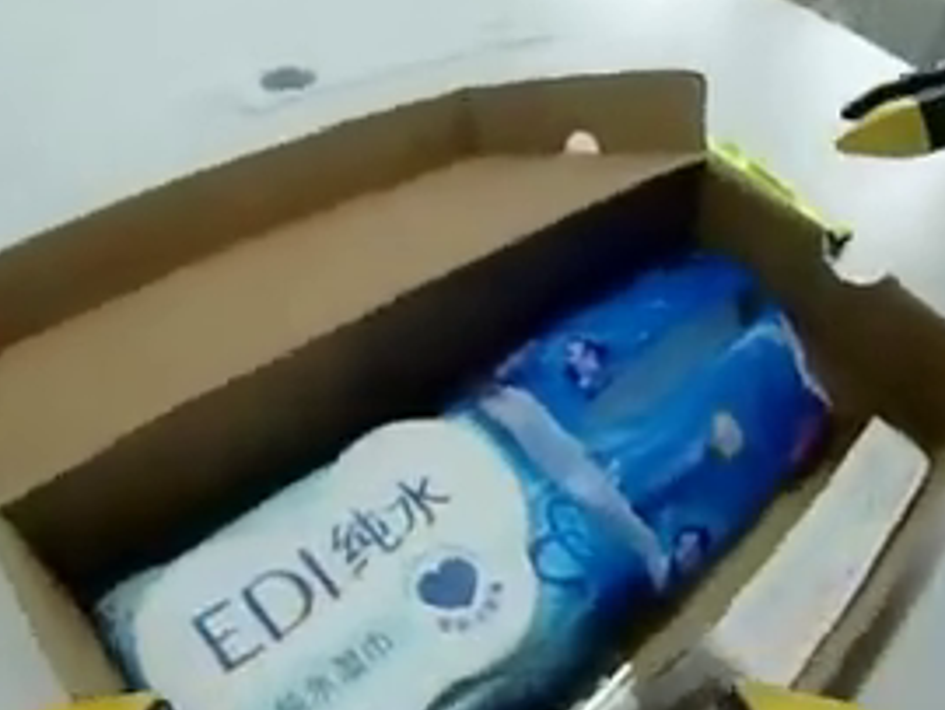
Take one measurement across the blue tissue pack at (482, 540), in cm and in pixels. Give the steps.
True span ~ 9.2 cm
Edge pixels: (409, 420), (573, 689)
Span in pixels = sqrt((573 - 409)**2 + (689 - 420)**2) = 315 px
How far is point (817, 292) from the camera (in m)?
0.271
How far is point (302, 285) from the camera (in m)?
0.244
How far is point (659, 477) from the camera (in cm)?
22.1
